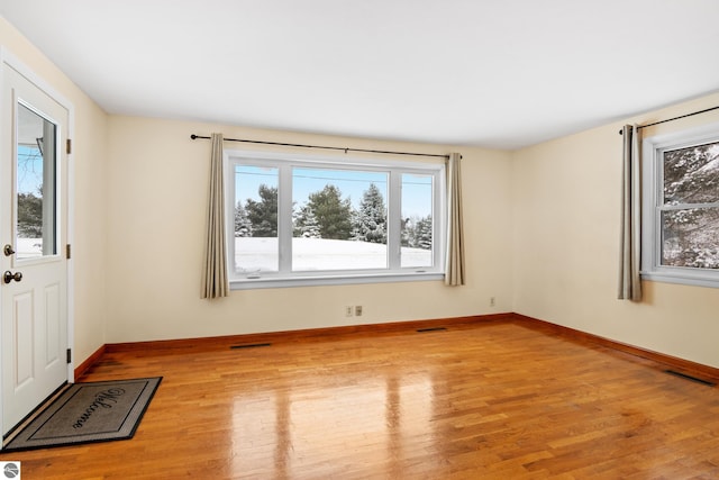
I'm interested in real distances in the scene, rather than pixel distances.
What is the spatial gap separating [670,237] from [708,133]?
1.01m

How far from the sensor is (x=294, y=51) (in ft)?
8.59

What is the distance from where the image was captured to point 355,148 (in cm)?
489

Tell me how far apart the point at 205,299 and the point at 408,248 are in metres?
2.67

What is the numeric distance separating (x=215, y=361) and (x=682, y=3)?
4344 millimetres

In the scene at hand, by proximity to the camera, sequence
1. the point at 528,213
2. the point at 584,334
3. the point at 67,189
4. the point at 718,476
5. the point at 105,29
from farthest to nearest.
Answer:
the point at 528,213 → the point at 584,334 → the point at 67,189 → the point at 105,29 → the point at 718,476

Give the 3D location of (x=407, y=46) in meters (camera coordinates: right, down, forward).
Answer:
(0.32, -1.29, 2.55)

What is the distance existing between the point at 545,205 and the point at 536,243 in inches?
21.4

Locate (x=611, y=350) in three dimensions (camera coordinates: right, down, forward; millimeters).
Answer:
(2731, 1192, 4133)

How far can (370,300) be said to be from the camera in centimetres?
493

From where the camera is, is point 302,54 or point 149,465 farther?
point 302,54

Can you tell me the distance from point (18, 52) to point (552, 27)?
3.30 metres

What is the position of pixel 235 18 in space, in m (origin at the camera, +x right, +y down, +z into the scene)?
(-0.73, -1.29, 2.23)

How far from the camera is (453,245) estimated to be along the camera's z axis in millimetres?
5148

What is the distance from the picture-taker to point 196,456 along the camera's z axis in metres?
2.13

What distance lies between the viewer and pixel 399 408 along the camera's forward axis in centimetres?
274

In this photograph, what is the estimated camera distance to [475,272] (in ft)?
18.0

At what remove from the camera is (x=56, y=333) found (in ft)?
9.62

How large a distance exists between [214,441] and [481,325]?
154 inches

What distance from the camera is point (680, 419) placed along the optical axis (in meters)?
2.58

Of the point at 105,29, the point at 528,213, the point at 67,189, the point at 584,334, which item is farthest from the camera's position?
the point at 528,213

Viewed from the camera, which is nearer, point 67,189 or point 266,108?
point 67,189

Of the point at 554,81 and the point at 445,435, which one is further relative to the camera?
the point at 554,81
